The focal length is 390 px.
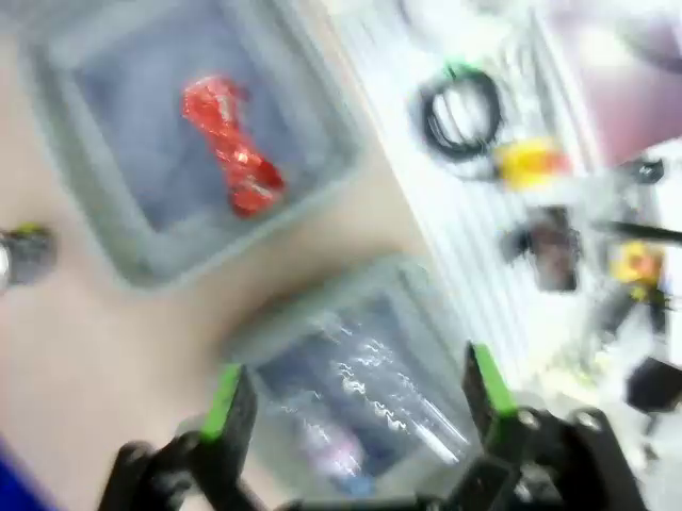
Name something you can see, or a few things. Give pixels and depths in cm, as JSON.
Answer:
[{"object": "dark can", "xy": [20, 257], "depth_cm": 25.4}, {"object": "red can", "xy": [230, 144], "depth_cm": 29.5}]

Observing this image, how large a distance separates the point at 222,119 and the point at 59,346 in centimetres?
29.1

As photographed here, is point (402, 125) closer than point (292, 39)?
No

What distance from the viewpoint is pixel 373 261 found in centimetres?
34.2

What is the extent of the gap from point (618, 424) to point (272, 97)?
0.761 m

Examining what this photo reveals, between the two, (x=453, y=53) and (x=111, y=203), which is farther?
(x=453, y=53)

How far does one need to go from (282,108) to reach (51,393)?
1.311 ft

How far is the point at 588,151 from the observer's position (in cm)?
55.3

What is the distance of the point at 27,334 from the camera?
0.314 m

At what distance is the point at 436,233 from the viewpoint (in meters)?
0.567

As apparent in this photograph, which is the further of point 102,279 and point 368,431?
point 368,431

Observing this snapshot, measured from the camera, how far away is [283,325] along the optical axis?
0.302m

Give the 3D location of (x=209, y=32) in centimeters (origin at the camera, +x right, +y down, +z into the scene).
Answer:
(-12.9, -22.3, 31.5)

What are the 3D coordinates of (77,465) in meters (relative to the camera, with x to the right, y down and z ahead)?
(-0.324, 0.251, 0.345)

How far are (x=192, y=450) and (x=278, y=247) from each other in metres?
0.286

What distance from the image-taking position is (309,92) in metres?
0.336

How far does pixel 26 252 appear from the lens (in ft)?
0.862

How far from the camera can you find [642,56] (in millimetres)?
477
